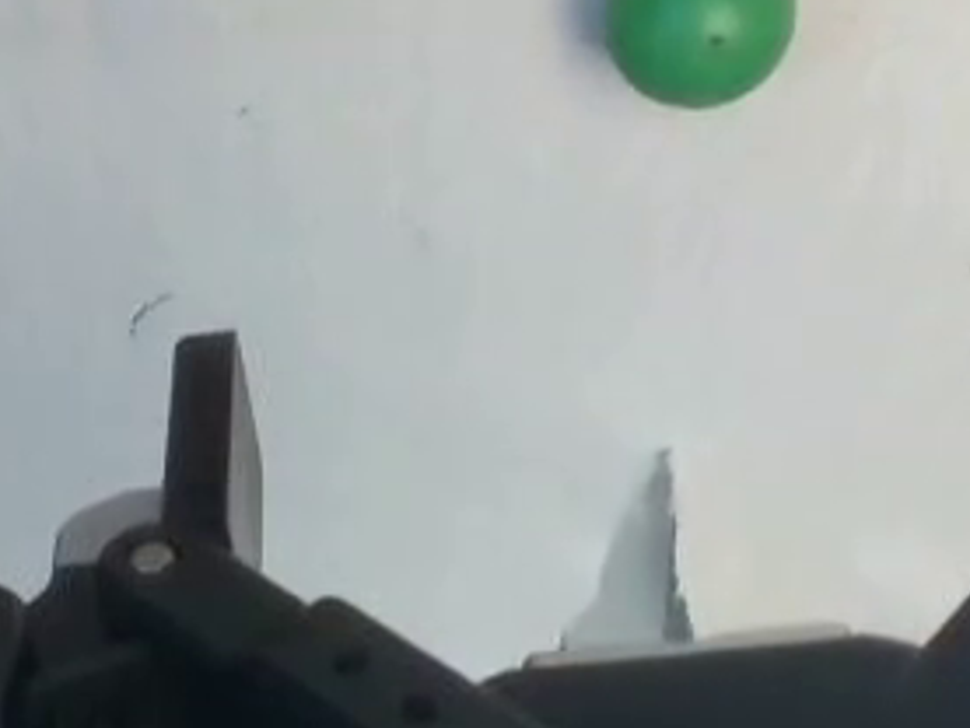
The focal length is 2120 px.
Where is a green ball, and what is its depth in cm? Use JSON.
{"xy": [698, 26], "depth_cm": 48.6}
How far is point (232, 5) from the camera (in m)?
0.523
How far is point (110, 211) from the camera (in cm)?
56.7
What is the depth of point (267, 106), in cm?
54.3
